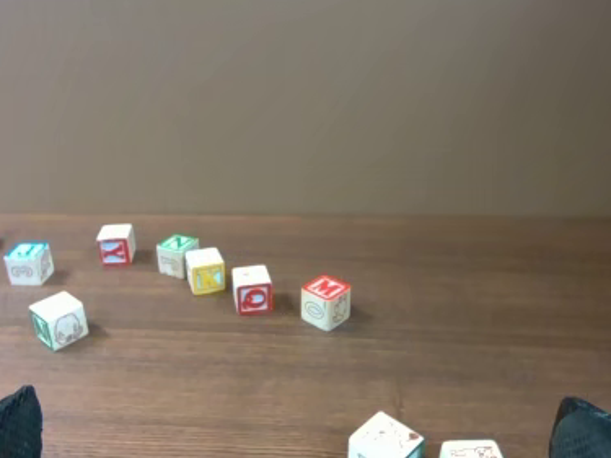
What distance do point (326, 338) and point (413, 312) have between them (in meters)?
0.084

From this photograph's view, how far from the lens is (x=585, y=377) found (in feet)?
1.260

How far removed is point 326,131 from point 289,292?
0.208 meters

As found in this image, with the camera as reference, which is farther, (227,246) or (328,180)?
(328,180)

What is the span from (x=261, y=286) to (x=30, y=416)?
356 mm

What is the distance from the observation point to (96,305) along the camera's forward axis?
0.464 m

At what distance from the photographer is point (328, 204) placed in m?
0.639

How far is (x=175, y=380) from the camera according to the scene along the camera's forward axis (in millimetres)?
378

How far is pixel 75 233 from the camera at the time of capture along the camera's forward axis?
1.944 ft

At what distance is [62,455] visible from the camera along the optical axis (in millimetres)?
318

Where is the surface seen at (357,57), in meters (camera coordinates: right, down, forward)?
(0.055, -0.183, 0.565)

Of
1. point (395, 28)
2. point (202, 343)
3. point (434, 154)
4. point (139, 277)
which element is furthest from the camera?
point (434, 154)

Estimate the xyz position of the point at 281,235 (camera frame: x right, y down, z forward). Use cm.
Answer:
(-2.8, 0.7, 59.1)

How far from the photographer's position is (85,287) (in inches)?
19.24

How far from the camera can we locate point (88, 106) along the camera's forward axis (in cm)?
58.8

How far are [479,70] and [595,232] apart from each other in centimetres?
22.8

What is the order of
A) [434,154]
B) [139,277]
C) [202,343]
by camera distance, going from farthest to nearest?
[434,154]
[139,277]
[202,343]

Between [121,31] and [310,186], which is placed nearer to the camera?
[121,31]

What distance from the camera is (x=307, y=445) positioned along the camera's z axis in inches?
12.84

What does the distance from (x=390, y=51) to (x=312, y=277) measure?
0.839ft

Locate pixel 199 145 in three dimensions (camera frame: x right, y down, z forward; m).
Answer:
(-0.122, -0.096, 0.608)

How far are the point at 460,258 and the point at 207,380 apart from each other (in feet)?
0.968

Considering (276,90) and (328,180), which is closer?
(276,90)
